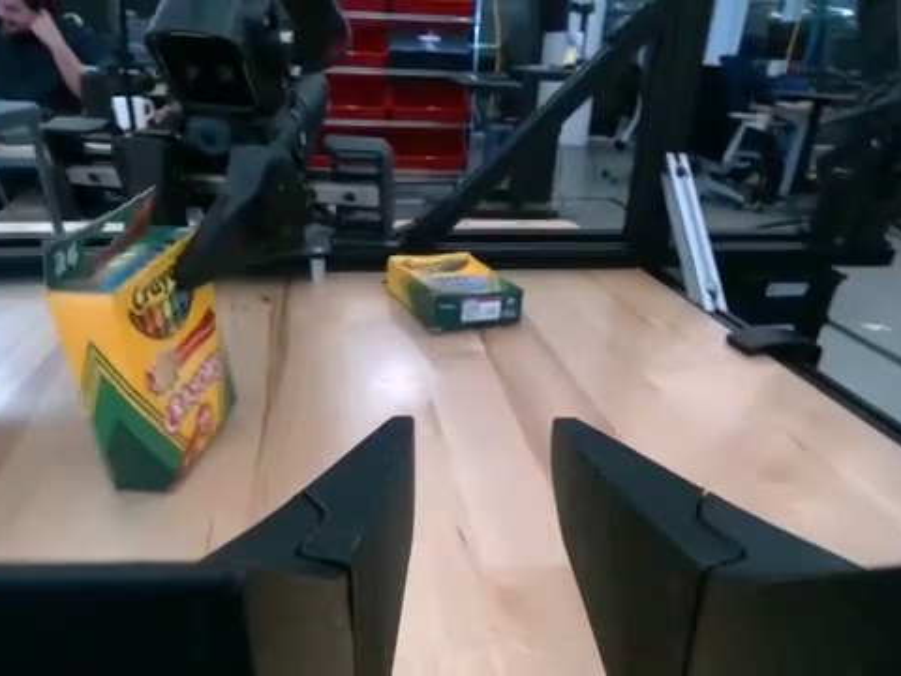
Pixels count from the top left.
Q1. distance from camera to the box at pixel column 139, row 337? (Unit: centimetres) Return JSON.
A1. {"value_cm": 23.5}

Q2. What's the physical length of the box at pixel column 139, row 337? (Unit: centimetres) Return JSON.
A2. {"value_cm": 11.3}

